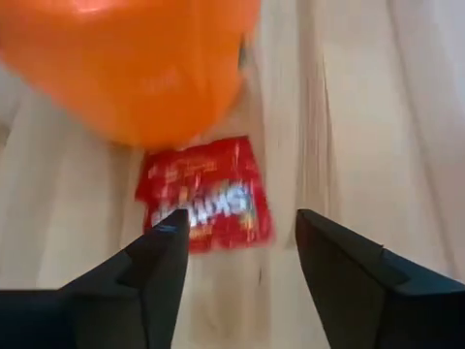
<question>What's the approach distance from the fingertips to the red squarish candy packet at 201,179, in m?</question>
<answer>0.07 m more.</answer>
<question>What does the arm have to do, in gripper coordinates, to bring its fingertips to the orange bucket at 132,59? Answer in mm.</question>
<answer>Move the gripper 39 mm left, 54 mm up and 13 mm forward.</answer>
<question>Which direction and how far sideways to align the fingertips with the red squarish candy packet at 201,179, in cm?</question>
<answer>That's 2 cm left.</answer>
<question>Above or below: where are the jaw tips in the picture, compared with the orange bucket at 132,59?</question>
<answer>The jaw tips appear below the orange bucket at 132,59 in the picture.</answer>
